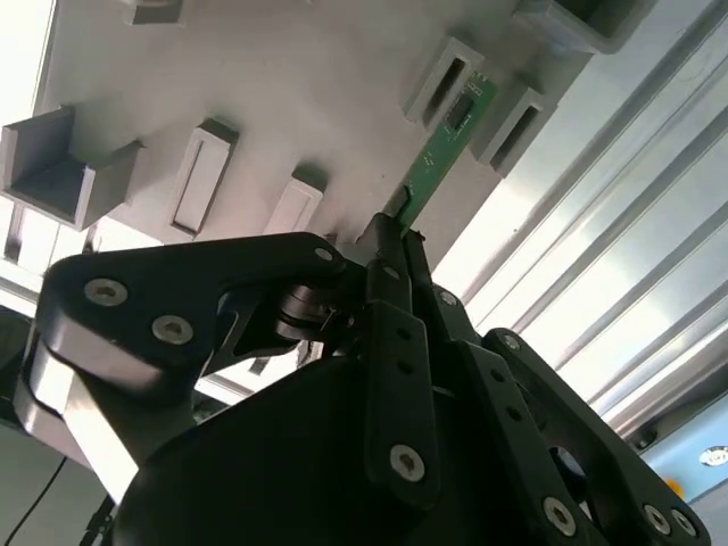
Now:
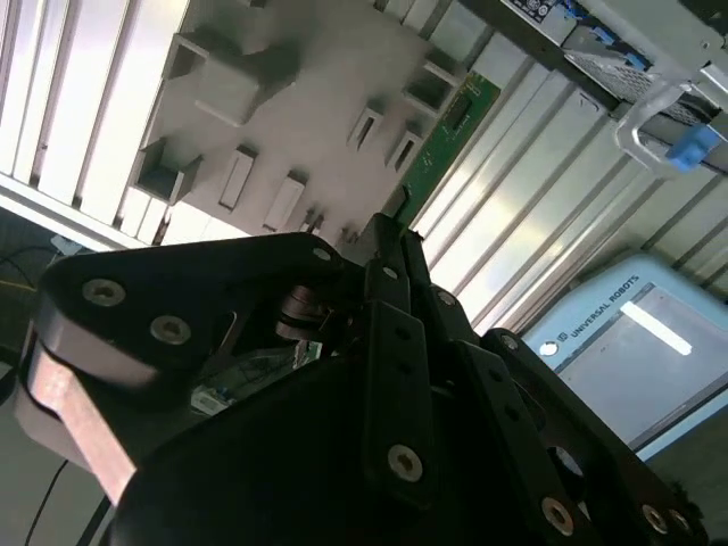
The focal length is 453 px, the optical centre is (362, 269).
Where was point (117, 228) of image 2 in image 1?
[14, 260]
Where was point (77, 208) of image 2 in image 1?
out of view
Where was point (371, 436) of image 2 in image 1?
on the gripper
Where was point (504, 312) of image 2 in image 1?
[633, 392]
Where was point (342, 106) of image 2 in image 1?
[398, 44]
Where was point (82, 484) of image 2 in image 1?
[58, 522]
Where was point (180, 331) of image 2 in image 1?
on the gripper
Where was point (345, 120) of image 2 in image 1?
[401, 71]
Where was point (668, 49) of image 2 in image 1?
out of view
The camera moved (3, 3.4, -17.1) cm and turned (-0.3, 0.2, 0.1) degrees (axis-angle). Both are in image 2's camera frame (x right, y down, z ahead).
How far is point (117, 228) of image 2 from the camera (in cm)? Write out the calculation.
Match in image 1: (14, 260)
Lens distortion: small
Corrected for the turn = (14, 260) rotated by (0.3, -0.2, -0.1) degrees = (11, 258)
Disparity in x = 11 - 117 = -106 px
Pixels from centre = 11 - 362 = -351 px
Depth = (focal length * move right - pixels from centre * move ahead) / disparity = (453 * 3 - (-351) * (-17.1)) / (-106) = (1359 - 6002.1) / (-106) = -4643.1 / (-106) = 43.8 cm
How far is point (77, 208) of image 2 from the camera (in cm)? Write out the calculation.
Match in image 1: out of view, so can't triangulate
Depth by eye: about 42.7 cm
